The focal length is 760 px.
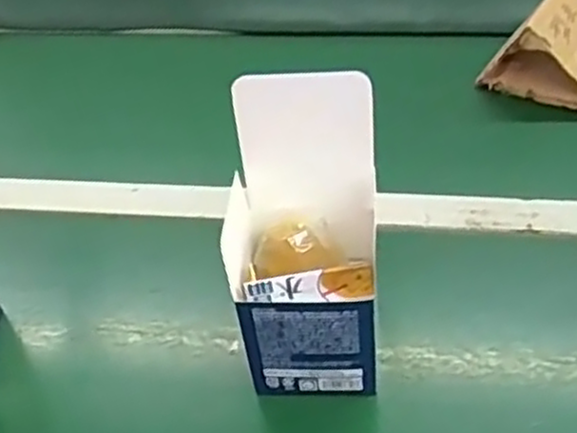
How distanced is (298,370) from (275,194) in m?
0.112

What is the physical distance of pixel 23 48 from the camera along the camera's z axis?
93.0 centimetres

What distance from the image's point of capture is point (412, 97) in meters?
1.088

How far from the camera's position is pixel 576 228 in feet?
1.901

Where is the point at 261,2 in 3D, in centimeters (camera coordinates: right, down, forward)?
(-2.8, -24.1, 91.1)

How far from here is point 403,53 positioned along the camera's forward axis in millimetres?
1040

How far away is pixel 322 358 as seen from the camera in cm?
46.4

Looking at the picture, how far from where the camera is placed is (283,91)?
0.446 meters

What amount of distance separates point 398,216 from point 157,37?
45.5cm

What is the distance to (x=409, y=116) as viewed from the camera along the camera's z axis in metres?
1.112

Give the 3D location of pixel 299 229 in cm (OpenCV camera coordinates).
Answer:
(0.8, 1.0, 47.2)

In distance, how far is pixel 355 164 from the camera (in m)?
0.464

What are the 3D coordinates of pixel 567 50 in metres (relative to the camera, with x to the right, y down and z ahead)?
(0.244, -0.141, 0.672)

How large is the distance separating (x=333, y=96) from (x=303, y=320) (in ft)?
0.424

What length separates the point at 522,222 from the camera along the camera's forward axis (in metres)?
0.588
